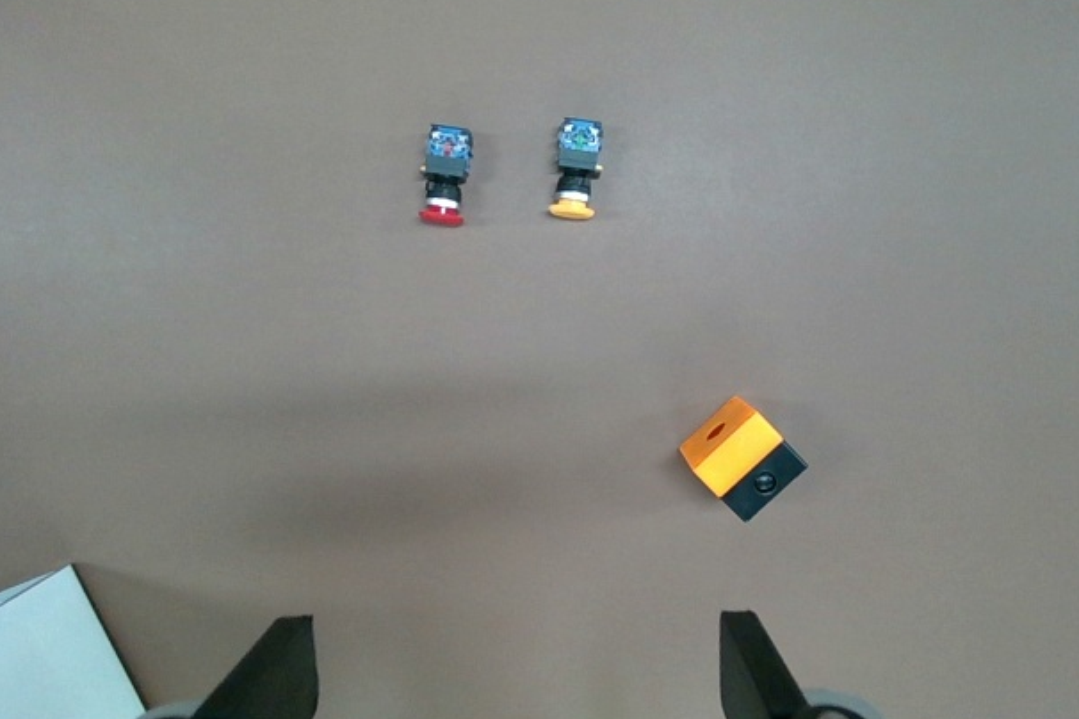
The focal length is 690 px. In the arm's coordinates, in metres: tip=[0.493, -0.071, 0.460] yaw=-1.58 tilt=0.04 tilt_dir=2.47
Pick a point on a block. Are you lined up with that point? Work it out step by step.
Block: pixel (743, 460)
Where the gripper would land: (558, 365)
Gap right in the image ≈ 0.152 m
Gap up in the image ≈ -0.070 m
Image right, in the arm's axes = (cos(yaw), sin(yaw)) = (cos(-1.58), sin(-1.58)) = (-0.009, -1.000)
Image up, in the arm's axes = (-sin(yaw), cos(yaw)) = (1.000, -0.009)
Move = gap right * image right + gap up * image up = 0.152 * (-0.009, -1.000) + (-0.070) * (1.000, -0.009) = (-0.071, -0.151) m
Goal = tip + move = (0.493, -0.071) + (-0.071, -0.151) = (0.422, -0.222) m
Length of the move = sqrt((-0.071)^2 + (-0.151)^2) = 0.167 m
Lined up (within 0.02 m)? 0.167 >= 0.02, so no
